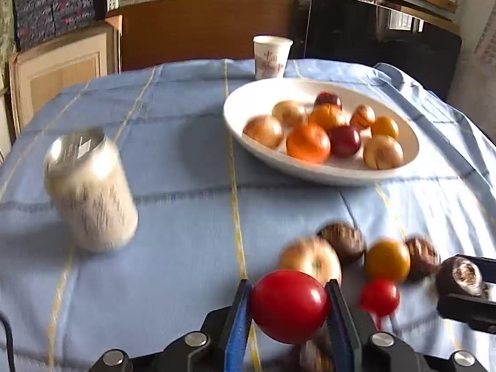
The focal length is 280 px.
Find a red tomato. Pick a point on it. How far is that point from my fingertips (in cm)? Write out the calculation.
Where the fingertips would meet: pixel (287, 292), depth: about 13.1 cm
Red tomato: pixel (289, 306), depth: about 10.1 cm
Forward = object depth - fingertip depth = 10.1 - 13.1 = -3.0 cm
Right of the fingertips: about 0.1 cm
Down from the fingertips: about -0.2 cm
Distance = sqrt(forward^2 + right^2 + down^2) = sqrt((-3.0)^2 + 0.1^2 + (-0.2)^2) = 3.0 cm
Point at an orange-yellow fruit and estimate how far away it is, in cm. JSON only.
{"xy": [386, 260], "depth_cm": 19.5}
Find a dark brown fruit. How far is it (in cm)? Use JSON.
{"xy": [312, 365], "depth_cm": 14.6}
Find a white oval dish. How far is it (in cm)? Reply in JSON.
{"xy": [246, 109], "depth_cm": 34.3}
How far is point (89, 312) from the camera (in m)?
0.160
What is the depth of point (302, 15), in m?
1.038
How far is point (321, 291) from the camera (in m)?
0.108
